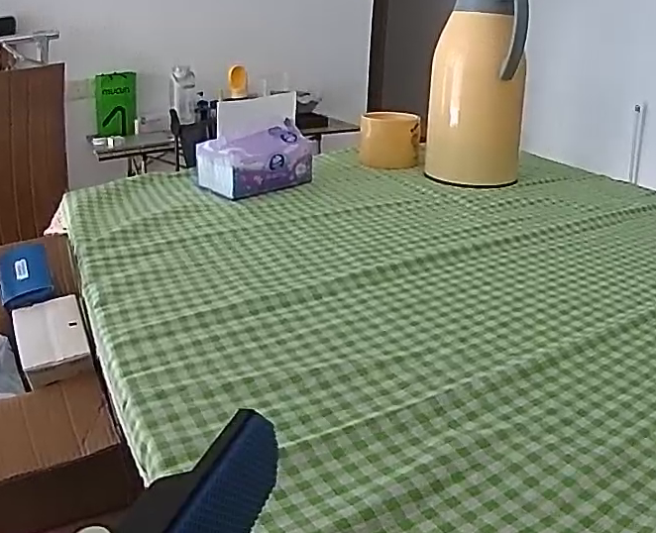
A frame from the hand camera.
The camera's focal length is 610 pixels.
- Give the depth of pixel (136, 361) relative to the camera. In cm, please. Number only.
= 42.7
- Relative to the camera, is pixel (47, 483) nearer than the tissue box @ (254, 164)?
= yes
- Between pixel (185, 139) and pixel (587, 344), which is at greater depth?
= pixel (185, 139)
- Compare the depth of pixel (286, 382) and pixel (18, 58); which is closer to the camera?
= pixel (286, 382)
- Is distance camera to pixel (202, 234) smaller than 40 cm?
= no
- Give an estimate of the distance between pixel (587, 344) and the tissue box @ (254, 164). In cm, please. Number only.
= 48.9
